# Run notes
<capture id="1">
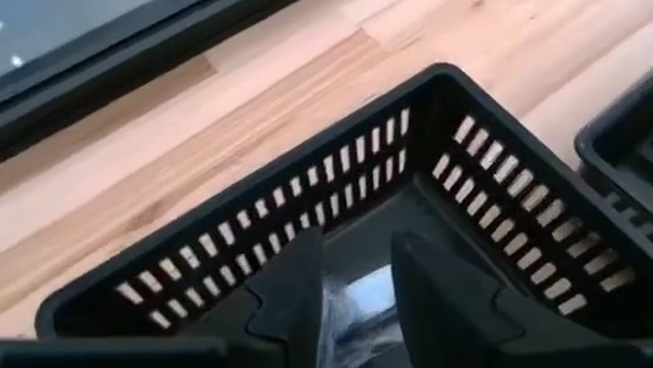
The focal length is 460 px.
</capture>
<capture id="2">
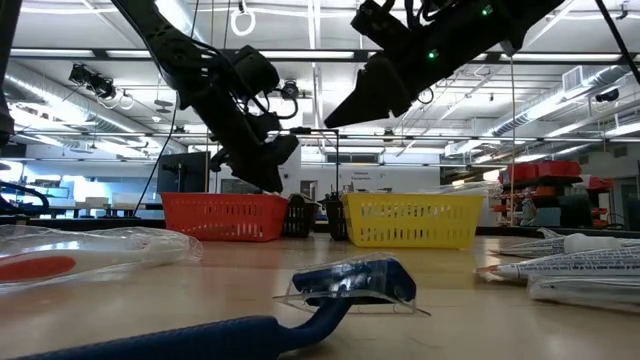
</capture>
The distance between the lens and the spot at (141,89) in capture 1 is 23.3 centimeters.
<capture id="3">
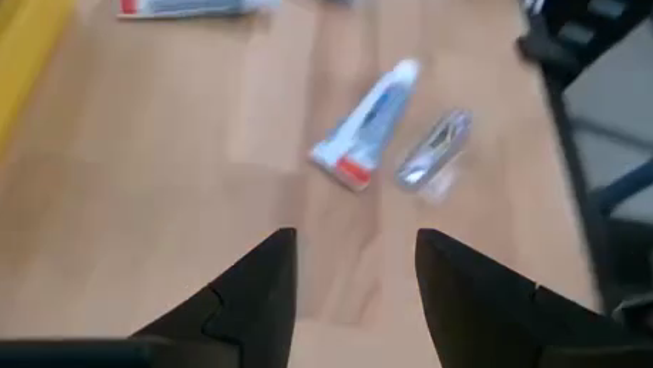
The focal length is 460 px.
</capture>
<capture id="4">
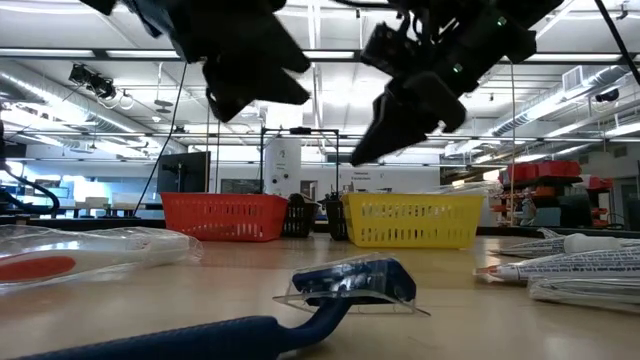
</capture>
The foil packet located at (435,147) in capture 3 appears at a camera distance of 29.6 centimeters.
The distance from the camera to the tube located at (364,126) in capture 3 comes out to 27.9 centimeters.
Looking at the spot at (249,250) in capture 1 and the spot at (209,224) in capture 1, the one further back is the spot at (249,250) in capture 1.
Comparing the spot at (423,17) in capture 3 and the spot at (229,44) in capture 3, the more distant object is the spot at (423,17) in capture 3.
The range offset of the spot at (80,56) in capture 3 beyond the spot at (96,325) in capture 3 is 5.9 centimeters.
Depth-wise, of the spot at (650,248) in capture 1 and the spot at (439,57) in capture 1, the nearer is the spot at (650,248) in capture 1.
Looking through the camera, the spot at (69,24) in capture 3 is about 25.8 centimeters away.
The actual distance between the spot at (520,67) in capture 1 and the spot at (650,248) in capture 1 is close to 12.9 centimeters.
